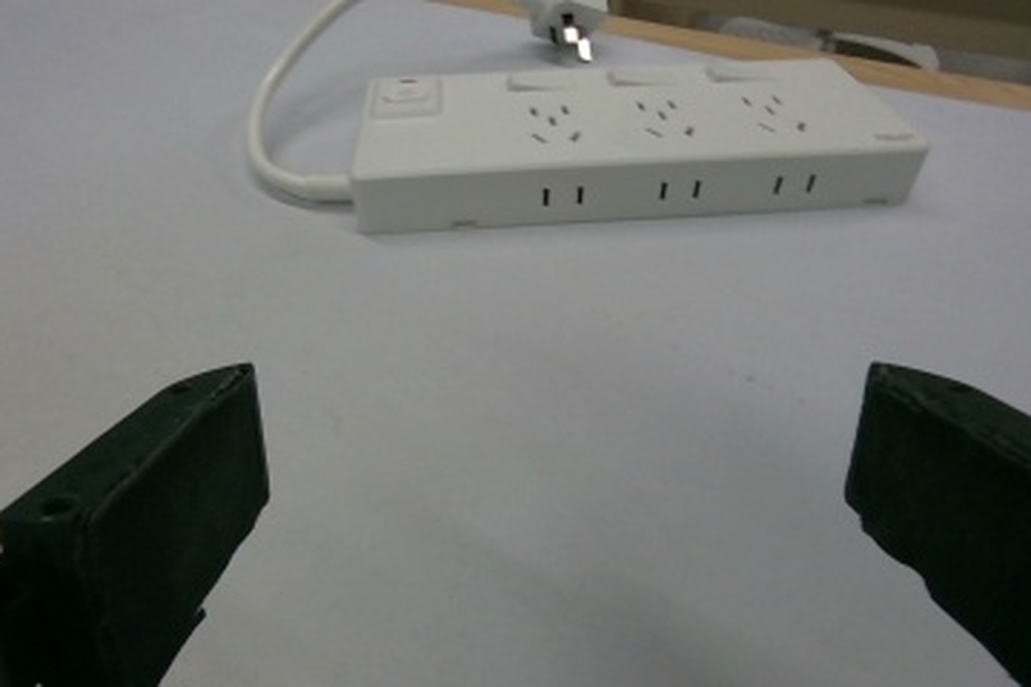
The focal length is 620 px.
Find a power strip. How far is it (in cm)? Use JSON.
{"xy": [725, 135], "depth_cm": 23.4}
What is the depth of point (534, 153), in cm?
22.8
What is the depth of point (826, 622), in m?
0.13
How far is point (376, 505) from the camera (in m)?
0.15
